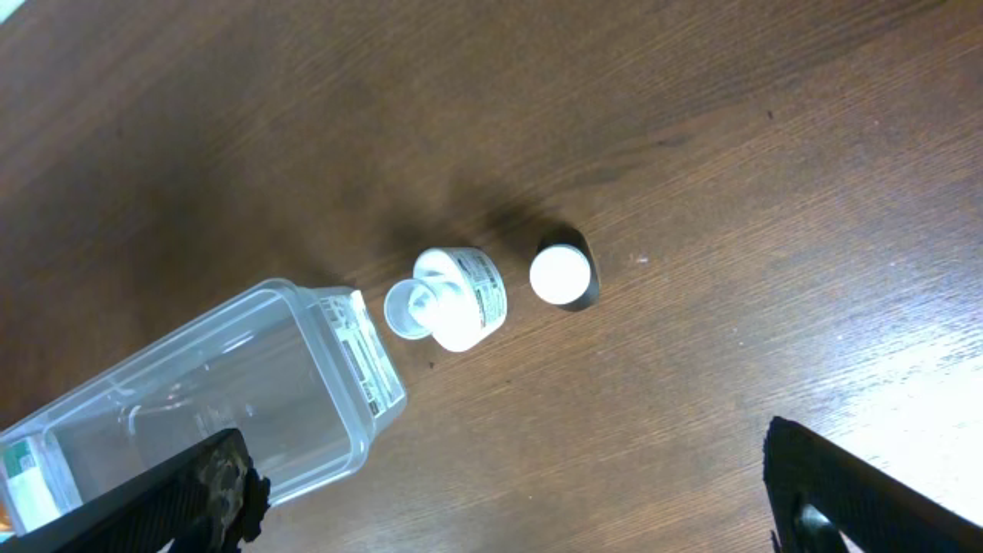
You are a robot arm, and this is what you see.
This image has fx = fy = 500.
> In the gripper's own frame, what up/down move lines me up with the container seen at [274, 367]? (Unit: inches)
down: 7.1 in
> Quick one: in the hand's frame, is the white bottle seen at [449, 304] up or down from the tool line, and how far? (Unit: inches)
down: 2.3 in
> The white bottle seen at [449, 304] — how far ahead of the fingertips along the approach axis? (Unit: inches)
6.7 in
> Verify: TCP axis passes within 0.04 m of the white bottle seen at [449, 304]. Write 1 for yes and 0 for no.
0
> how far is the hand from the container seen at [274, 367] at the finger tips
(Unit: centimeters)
38.4 cm
